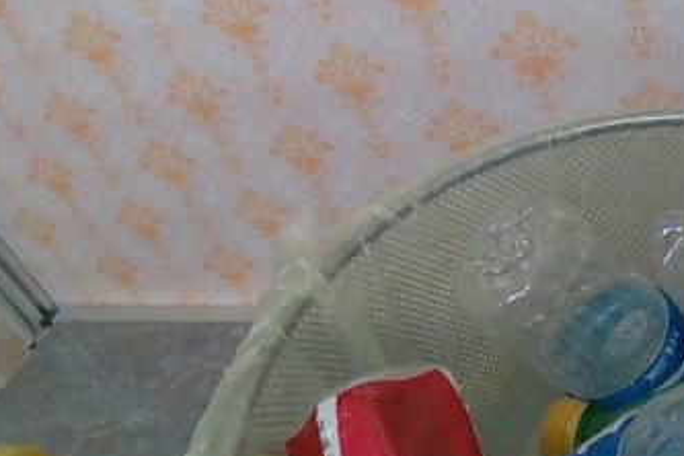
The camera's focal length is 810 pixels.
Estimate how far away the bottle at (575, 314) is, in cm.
34.3
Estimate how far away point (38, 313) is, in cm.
89.6
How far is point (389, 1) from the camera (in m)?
0.55
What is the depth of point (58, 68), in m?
0.67
